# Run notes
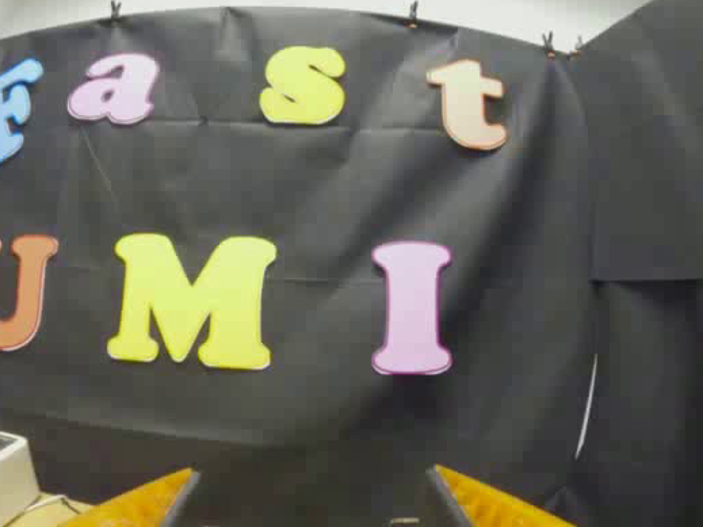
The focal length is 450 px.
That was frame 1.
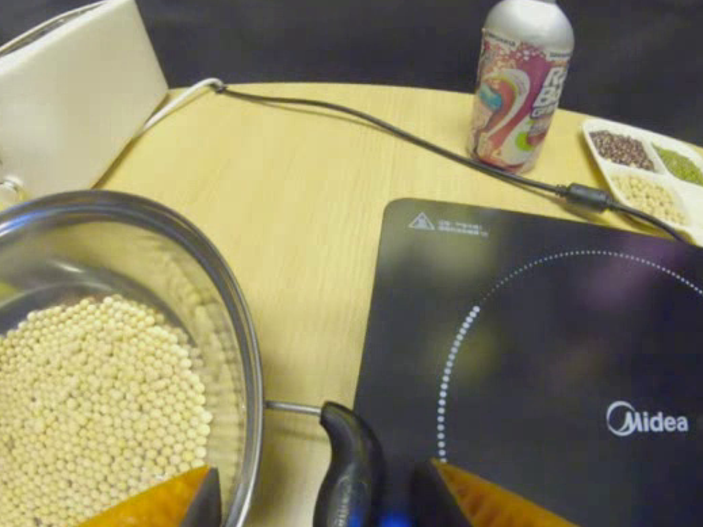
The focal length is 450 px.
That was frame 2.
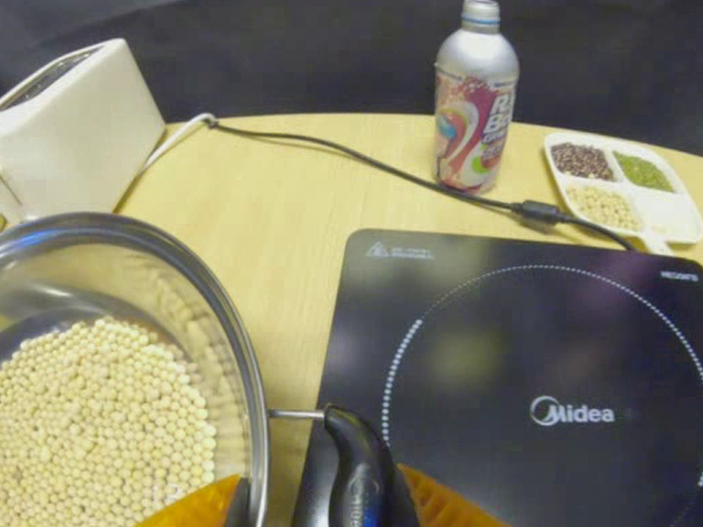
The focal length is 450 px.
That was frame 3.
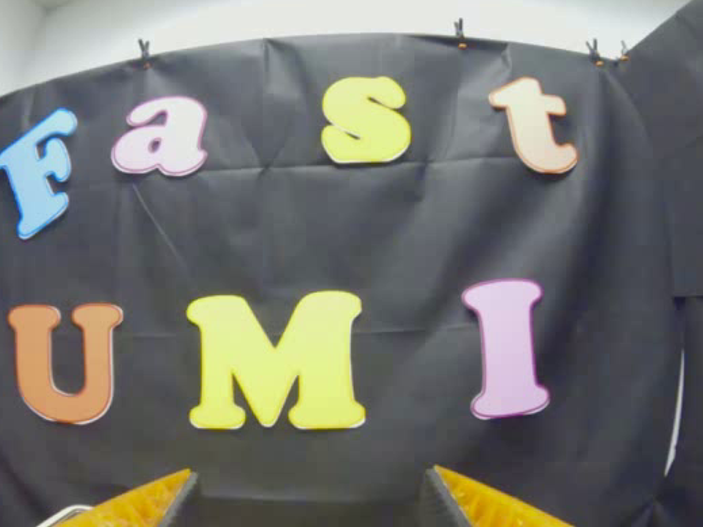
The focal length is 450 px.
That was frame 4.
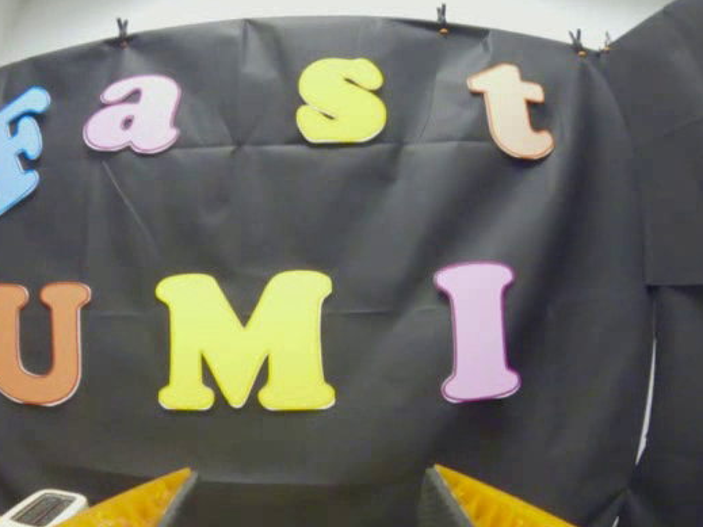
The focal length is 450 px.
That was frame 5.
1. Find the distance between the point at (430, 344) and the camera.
About 793 mm.
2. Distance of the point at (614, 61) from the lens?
About 809 mm.
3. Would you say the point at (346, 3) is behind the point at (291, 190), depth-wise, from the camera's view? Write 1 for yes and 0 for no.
1
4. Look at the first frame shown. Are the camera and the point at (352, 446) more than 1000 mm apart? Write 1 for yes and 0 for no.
0
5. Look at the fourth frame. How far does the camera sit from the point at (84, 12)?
About 1179 mm.
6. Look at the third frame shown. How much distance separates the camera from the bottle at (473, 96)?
About 304 mm.
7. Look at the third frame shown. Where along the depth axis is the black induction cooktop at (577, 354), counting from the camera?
About 223 mm.
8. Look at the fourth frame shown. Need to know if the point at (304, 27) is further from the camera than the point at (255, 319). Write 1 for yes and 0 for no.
1
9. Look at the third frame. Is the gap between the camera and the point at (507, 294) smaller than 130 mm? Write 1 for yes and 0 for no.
0
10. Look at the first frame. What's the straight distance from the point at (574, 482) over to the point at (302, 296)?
About 737 mm.
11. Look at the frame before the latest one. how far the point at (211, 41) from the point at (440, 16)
About 647 mm.
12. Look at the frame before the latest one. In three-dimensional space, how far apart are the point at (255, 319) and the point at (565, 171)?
About 743 mm.
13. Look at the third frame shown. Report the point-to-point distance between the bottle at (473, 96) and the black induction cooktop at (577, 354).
About 220 mm.
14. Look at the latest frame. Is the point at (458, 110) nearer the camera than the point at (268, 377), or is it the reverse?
The point at (268, 377).
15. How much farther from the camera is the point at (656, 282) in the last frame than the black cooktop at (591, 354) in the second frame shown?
561 mm.
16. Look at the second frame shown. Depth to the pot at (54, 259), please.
About 207 mm.
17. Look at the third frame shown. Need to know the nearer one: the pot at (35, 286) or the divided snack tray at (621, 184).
The pot.
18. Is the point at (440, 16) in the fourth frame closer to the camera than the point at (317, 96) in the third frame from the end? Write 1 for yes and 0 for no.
0
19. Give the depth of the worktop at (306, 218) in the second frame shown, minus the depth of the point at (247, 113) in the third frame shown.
-277 mm.
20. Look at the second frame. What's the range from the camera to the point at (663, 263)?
About 215 mm.
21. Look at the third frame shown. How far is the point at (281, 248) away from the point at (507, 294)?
About 194 mm.
